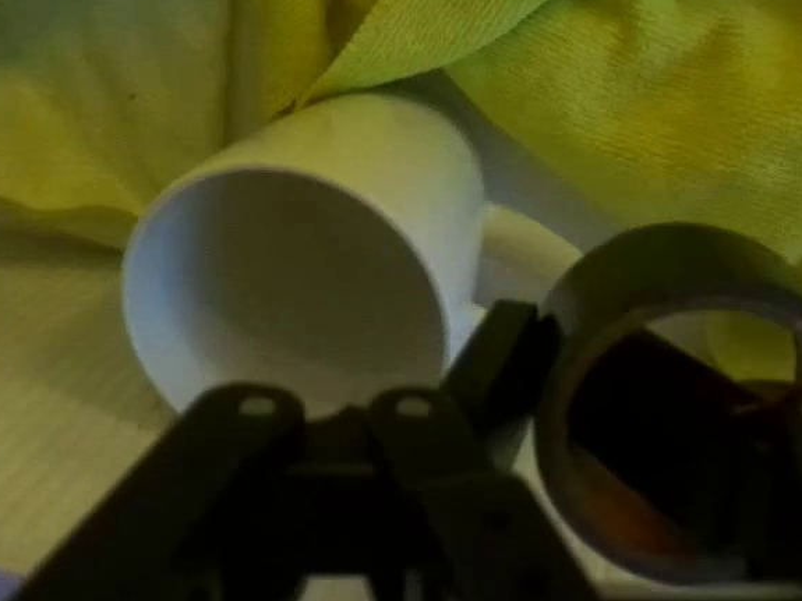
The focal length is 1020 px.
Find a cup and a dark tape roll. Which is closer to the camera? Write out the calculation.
Cup: pixel (308, 248), depth ≈ 27.7 cm
Dark tape roll: pixel (674, 269), depth ≈ 15.1 cm
Comparison: 15.1 < 27.7
Answer: dark tape roll
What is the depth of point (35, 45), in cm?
33.9
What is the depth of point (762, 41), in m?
0.261
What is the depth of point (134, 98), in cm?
33.7
